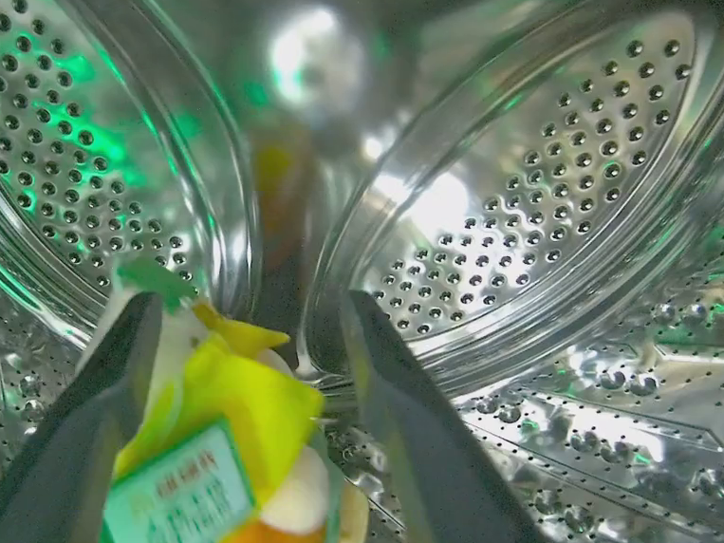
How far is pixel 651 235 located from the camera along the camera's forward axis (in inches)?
13.37

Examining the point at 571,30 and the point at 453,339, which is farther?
the point at 453,339

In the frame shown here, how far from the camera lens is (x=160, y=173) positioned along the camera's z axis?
0.296 metres

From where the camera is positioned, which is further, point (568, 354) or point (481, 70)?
point (568, 354)

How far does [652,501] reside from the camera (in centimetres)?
25.5

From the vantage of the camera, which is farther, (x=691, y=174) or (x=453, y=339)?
(x=453, y=339)

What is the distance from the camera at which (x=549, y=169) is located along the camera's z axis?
1.111 ft

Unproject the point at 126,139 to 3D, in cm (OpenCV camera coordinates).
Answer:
(-15.1, -8.6, 27.7)

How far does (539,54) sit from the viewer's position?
11.79 inches

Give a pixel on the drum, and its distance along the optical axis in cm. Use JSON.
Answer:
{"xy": [559, 139], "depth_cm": 32.9}

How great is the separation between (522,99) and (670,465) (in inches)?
8.58

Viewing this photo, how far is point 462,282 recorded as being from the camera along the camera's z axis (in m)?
0.366

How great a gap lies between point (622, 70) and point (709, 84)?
50mm

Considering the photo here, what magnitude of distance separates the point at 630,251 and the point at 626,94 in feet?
0.328

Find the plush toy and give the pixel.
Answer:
(237,422)

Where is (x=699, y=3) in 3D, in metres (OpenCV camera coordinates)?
(0.185, -0.149, 0.292)

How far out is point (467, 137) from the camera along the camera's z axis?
322 mm

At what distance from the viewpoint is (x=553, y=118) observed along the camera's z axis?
0.323m
